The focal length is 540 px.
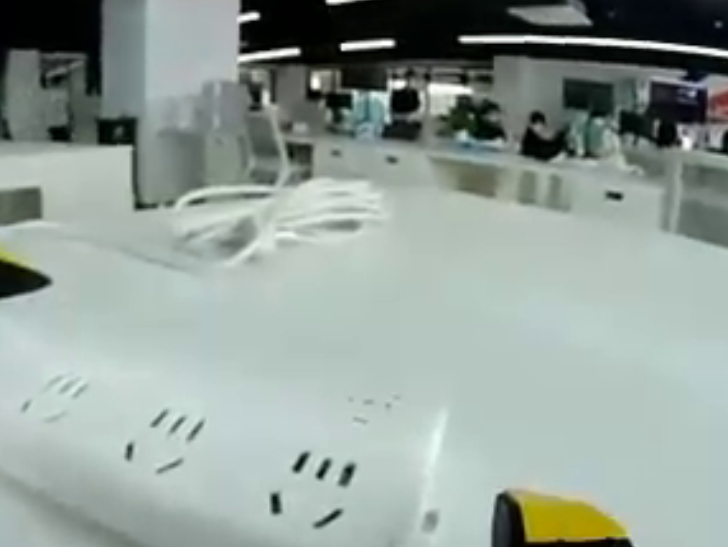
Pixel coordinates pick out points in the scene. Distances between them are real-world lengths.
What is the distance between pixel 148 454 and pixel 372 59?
564.2cm

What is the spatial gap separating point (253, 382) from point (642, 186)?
7.052 feet

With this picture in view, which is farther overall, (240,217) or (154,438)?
(240,217)

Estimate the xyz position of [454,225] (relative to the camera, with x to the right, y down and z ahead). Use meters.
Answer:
(0.113, -0.059, 0.661)

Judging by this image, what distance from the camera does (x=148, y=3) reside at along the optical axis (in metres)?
4.003

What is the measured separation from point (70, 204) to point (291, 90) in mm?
3873

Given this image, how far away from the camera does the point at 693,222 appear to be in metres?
1.220

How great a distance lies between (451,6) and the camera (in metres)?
5.036

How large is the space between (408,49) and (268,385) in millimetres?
5618

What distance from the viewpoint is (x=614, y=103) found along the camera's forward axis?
4.708 m

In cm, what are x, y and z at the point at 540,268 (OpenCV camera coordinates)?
(16.6, -0.4, 48.4)

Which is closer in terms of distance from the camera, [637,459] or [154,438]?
[154,438]

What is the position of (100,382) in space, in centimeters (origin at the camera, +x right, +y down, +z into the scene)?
(-8.7, 3.8, 16.3)

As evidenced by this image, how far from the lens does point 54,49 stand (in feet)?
15.162

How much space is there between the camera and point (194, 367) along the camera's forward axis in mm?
177

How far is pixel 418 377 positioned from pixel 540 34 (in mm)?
5881

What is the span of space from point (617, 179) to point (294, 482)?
93.31 inches

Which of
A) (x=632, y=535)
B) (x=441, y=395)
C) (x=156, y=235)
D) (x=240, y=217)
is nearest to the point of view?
(x=632, y=535)

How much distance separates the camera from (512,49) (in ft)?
17.234

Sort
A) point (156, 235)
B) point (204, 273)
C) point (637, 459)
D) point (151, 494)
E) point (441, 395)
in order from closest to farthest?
1. point (151, 494)
2. point (637, 459)
3. point (441, 395)
4. point (204, 273)
5. point (156, 235)

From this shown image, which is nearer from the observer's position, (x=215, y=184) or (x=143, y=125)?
(x=215, y=184)

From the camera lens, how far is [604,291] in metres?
0.426

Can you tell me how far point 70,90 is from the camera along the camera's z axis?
481.5 cm
